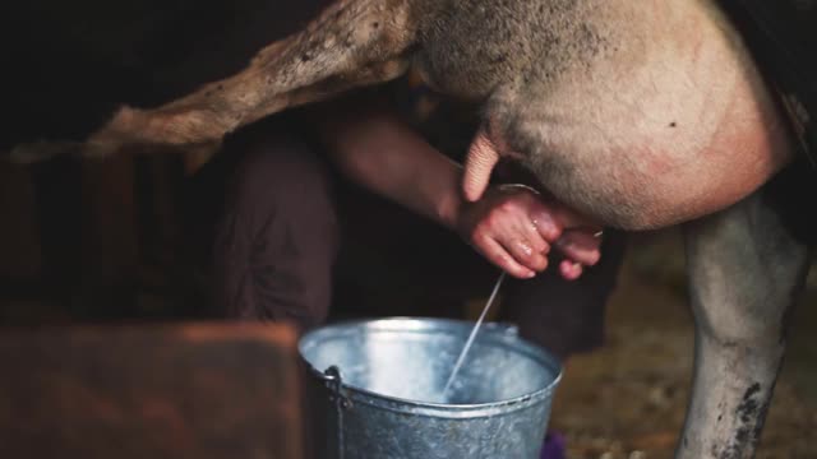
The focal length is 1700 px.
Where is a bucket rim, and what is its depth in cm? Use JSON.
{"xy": [430, 406], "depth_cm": 185.1}
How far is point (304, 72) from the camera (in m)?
1.901
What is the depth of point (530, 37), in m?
1.819
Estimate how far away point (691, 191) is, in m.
1.826
